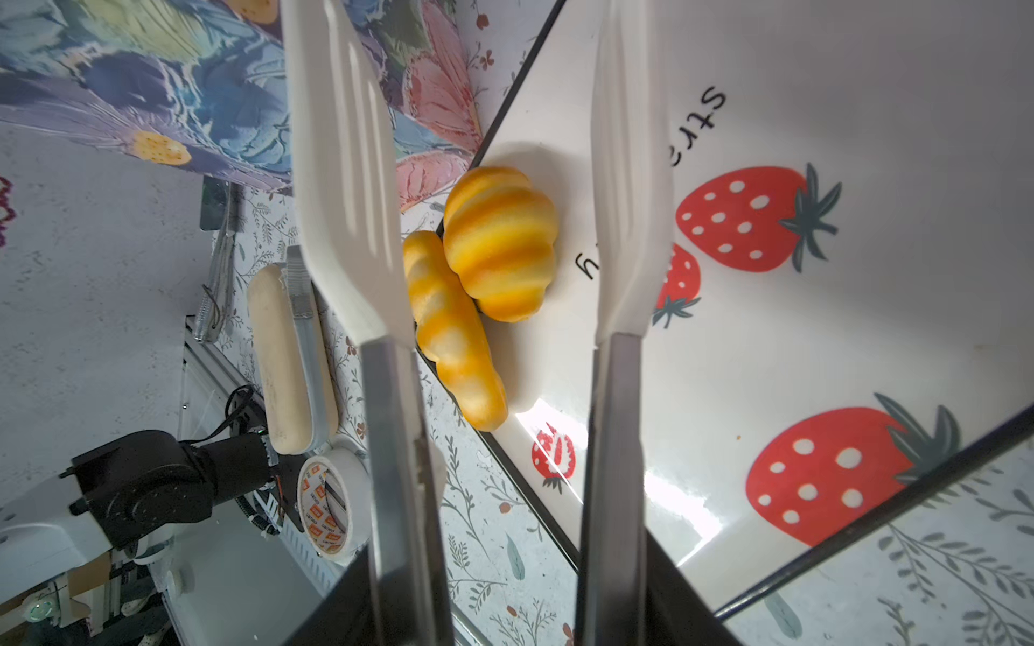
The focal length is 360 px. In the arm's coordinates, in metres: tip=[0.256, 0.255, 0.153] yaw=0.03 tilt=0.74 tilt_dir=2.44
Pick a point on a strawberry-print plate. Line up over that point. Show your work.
Strawberry-print plate: at (838, 351)
Where the gripper would land: (641, 410)
Offset right in the image ≈ 0.083 m
Offset up in the image ≈ 0.036 m
Image right, in the arm's axes = (cos(yaw), sin(yaw)) = (cos(0.03), sin(0.03)) = (1.000, 0.030)
Image up, in the arm's axes = (-sin(yaw), cos(yaw)) = (-0.030, 1.000)
Move = offset right · image right + offset up · image up = 0.083 · (1.000, 0.030) + 0.036 · (-0.030, 1.000) = (0.082, 0.038) m
Target = tip + move = (0.256, 0.255) + (0.082, 0.038) = (0.338, 0.293) m
Length of the move = √(0.082² + 0.038²) = 0.090 m
Lined up already (within 0.02 m)? 0.090 ≥ 0.02, so no
